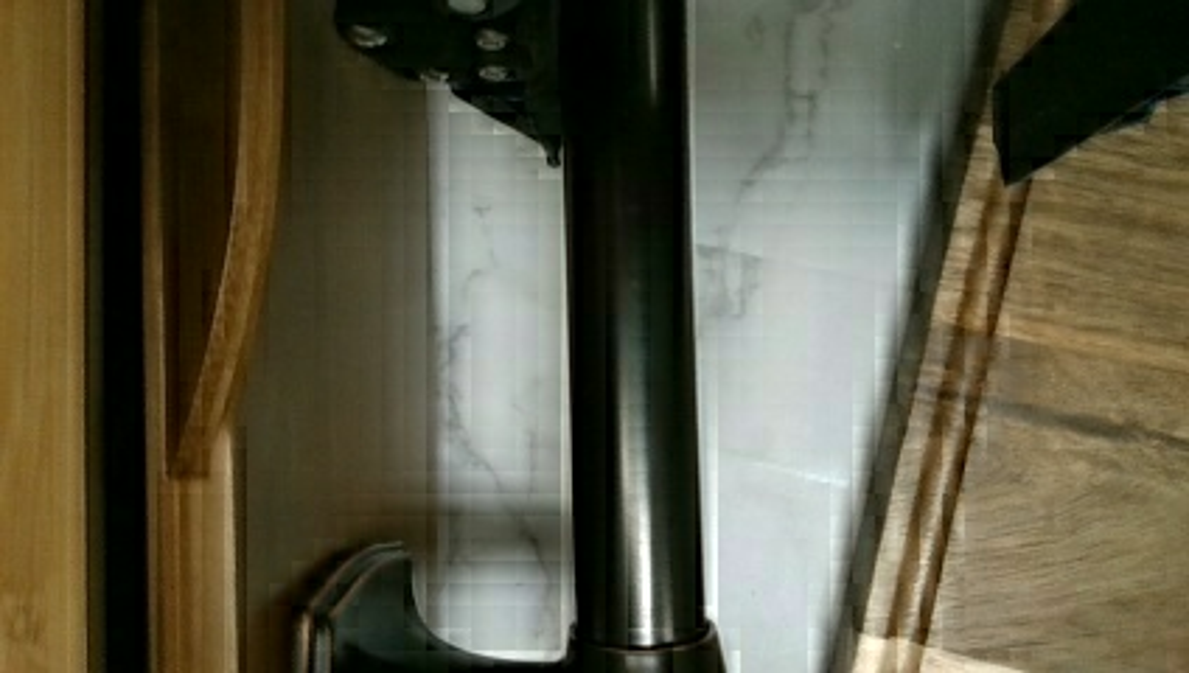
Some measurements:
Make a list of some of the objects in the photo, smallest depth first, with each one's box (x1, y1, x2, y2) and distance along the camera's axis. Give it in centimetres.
- wooden cutting board: [0, 0, 95, 673], 9.8 cm
- wooden cutting board: [844, 101, 1189, 670], 19.8 cm

